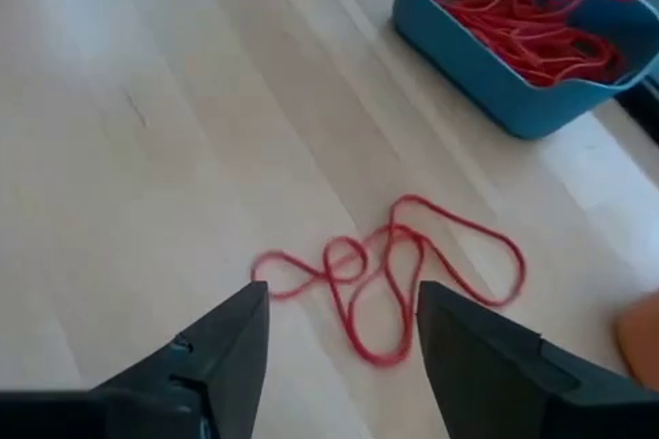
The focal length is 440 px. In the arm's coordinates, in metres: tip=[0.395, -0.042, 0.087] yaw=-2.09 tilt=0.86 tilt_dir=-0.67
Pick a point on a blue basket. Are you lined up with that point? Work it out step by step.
Blue basket: at (531, 110)
Spot straight below the gripper: (290, 374)
Error right in the image ≈ 0.136 m
Error up in the image ≈ 0.149 m
Image right, in the arm's axes = (cos(yaw), sin(yaw)) = (cos(-2.09), sin(-2.09)) = (-0.496, -0.868)
Image up, in the arm's axes = (-sin(yaw), cos(yaw)) = (0.868, -0.496)
Move = error right · image right + error up · image up = 0.136 · (-0.496, -0.868) + 0.149 · (0.868, -0.496) = (0.062, -0.192) m
New position = tip + move = (0.395, -0.042) + (0.062, -0.192) = (0.457, -0.234) m
Distance to move = √(0.062² + (-0.192)²) = 0.202 m
Lined up (within 0.02 m)? 0.202 ≥ 0.02, so no
